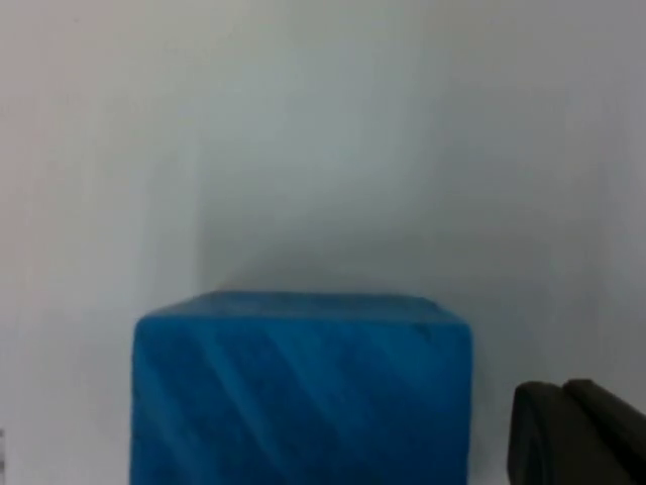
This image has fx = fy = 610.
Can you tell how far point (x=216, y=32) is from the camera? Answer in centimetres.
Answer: 14.1 cm
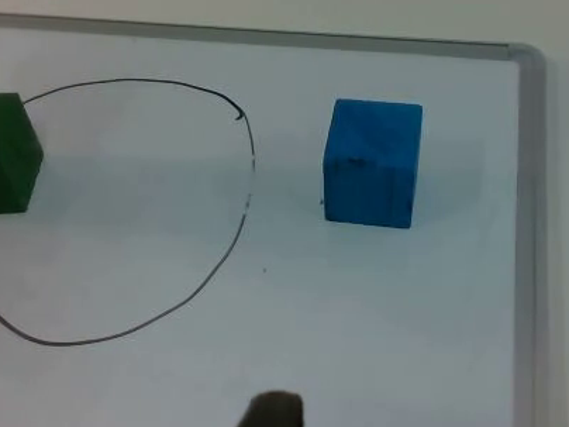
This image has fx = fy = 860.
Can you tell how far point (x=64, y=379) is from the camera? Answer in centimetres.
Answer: 42.9 cm
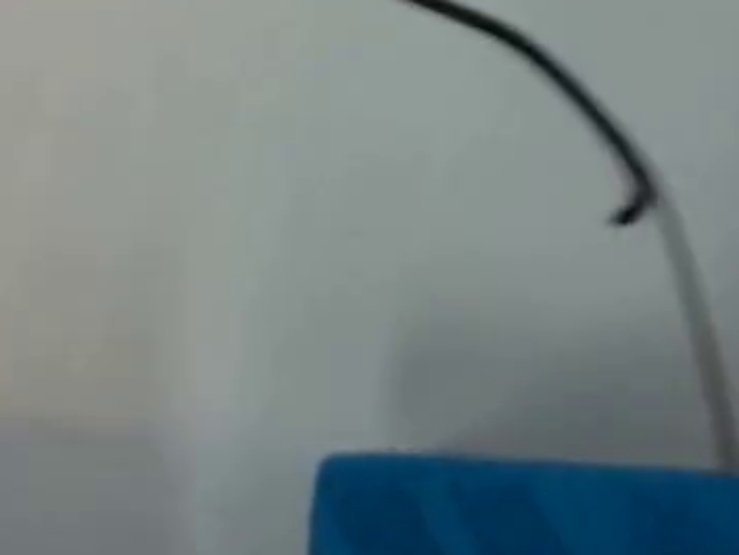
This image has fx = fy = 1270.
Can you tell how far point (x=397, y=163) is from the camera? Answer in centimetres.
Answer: 17.2 cm
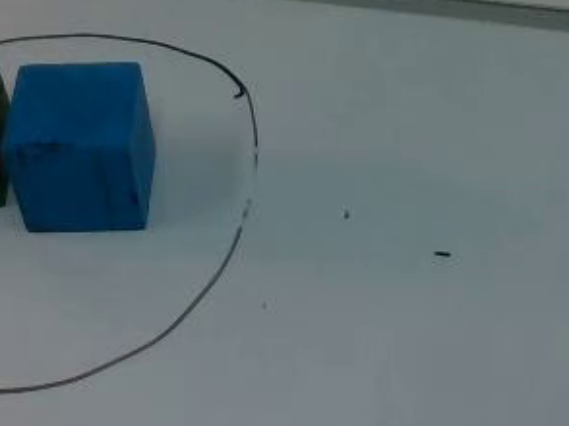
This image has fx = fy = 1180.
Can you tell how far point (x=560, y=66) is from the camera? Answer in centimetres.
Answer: 55.2 cm
